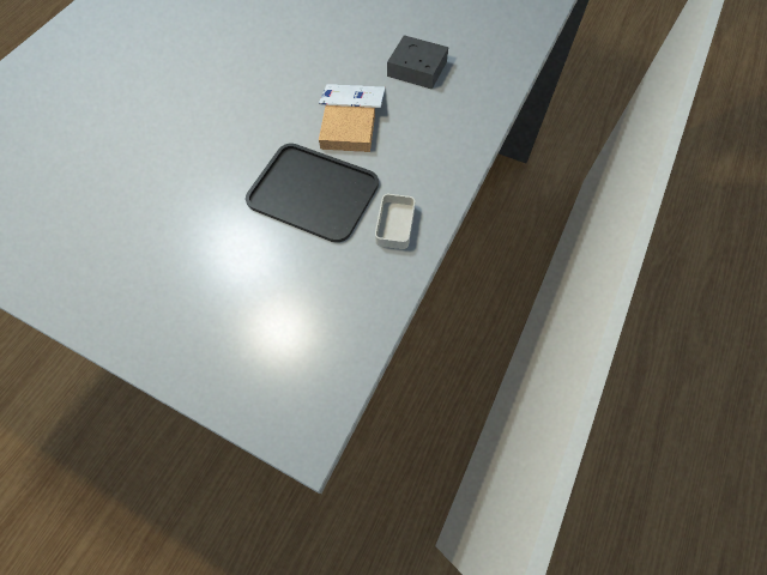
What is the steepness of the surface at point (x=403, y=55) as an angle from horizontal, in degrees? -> 1°.
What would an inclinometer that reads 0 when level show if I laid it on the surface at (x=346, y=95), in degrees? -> 18°.
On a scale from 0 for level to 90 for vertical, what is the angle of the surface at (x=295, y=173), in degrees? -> 0°.
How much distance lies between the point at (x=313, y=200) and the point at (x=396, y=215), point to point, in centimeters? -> 16 centimetres.
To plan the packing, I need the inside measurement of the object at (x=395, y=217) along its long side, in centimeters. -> 9 centimetres.
